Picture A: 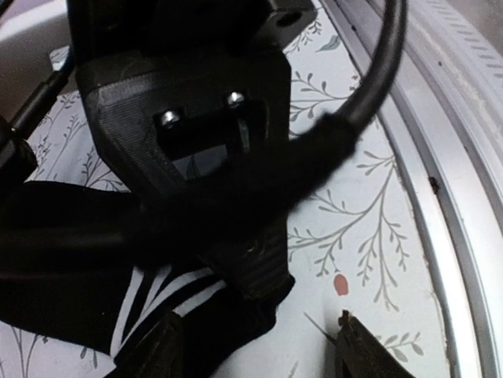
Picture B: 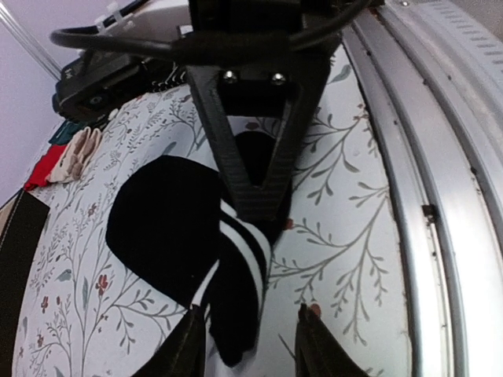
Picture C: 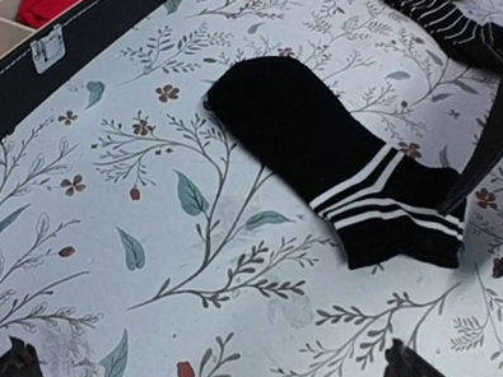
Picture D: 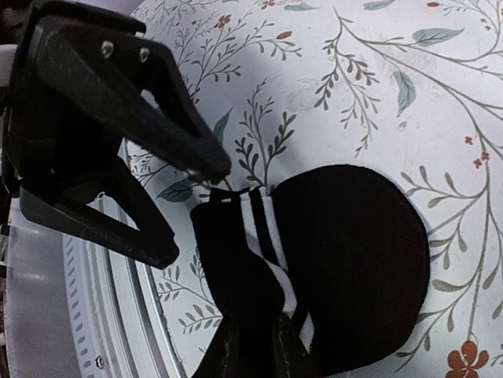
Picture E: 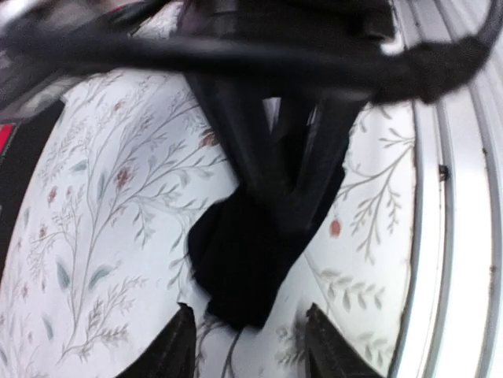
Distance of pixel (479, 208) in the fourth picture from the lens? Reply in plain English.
Somewhere near 0.076 m.
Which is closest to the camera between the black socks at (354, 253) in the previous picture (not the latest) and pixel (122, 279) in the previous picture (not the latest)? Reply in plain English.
The black socks at (354, 253) in the previous picture (not the latest) is nearer.
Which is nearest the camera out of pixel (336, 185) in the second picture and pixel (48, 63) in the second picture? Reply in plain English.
Pixel (336, 185) in the second picture is the nearer one.
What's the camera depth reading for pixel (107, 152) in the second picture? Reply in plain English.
I'd say 0.277 m.
